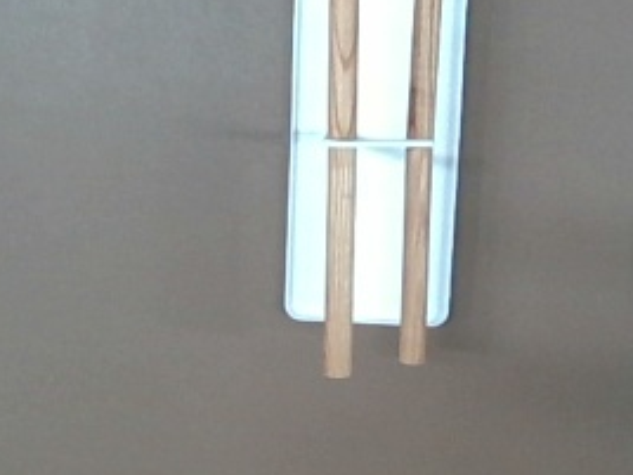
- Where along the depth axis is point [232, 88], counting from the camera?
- 22.9 inches
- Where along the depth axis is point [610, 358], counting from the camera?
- 23.1 inches
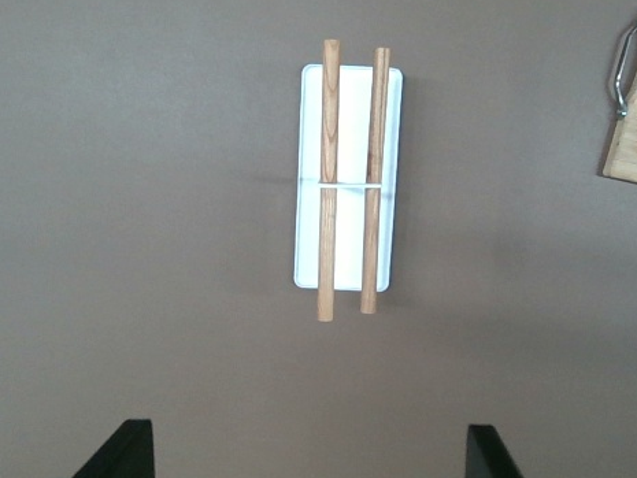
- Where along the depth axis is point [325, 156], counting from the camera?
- 17.7 inches
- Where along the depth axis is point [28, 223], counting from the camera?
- 23.9 inches
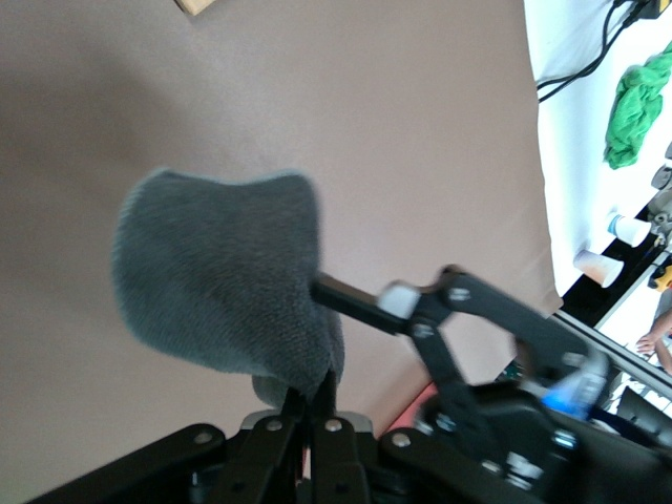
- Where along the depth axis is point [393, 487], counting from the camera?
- 4.2 inches
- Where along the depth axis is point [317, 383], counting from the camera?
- 5.3 inches
